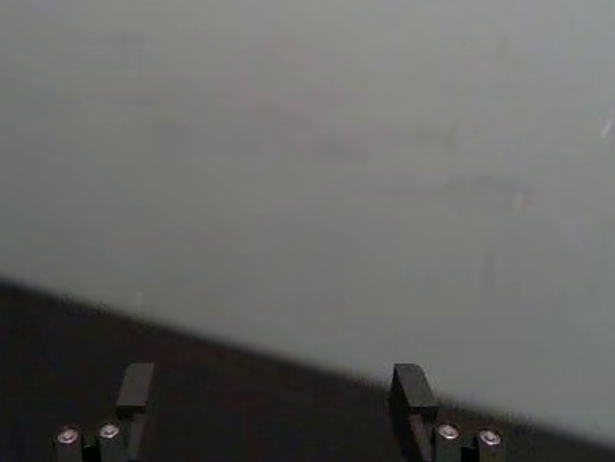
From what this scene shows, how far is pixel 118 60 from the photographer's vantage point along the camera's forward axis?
0.41 m

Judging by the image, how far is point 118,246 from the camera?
0.46 metres

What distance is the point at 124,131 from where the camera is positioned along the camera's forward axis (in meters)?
0.43

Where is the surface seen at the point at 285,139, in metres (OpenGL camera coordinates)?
(-0.016, 0.063, -0.400)

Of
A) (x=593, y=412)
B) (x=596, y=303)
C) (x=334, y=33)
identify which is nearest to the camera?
(x=334, y=33)

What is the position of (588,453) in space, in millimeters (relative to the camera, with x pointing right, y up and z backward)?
(177, -141, -398)

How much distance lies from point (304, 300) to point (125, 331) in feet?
0.46

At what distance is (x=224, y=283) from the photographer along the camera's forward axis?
45.3 cm

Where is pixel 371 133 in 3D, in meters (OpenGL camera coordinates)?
(0.041, 0.064, -0.386)

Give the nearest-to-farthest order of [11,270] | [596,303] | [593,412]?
[596,303]
[593,412]
[11,270]

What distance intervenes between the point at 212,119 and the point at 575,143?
0.758 ft

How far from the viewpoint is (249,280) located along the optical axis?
1.466 ft

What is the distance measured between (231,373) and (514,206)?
22.2 centimetres

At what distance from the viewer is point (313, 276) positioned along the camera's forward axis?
43.3cm

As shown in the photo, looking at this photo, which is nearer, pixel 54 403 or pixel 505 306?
pixel 54 403

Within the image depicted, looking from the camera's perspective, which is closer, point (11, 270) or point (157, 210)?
point (157, 210)

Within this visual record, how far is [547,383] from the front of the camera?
1.383 feet

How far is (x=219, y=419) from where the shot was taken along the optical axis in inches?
15.25

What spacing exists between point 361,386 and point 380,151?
0.547 feet

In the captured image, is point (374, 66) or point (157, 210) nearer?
point (374, 66)

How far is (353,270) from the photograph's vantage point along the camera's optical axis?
1.392 feet

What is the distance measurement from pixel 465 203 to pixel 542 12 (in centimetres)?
12.1

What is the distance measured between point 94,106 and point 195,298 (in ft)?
0.55
